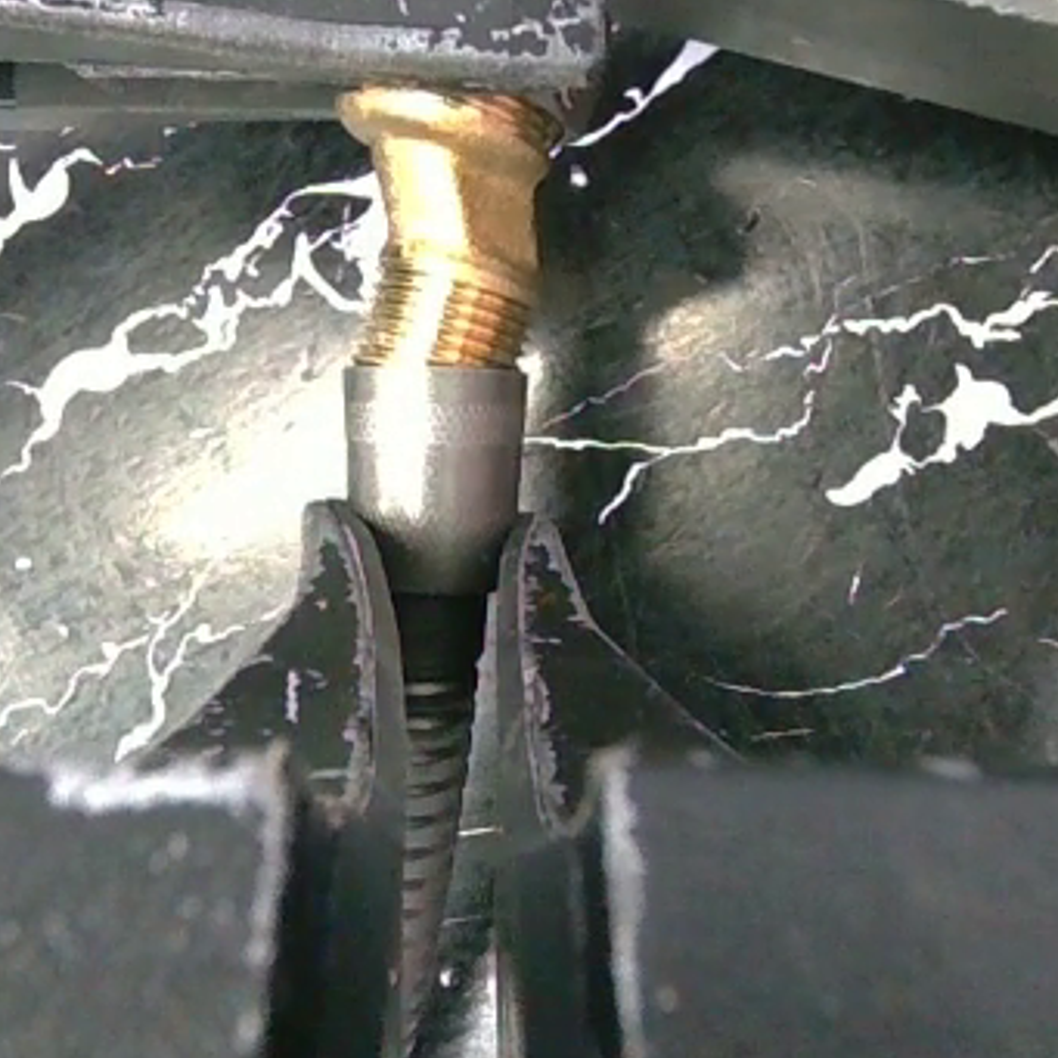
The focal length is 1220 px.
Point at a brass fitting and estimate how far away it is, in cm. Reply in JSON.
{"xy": [457, 159], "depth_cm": 13.0}
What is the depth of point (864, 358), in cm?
16.4
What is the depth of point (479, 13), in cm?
12.0
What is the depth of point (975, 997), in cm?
3.0
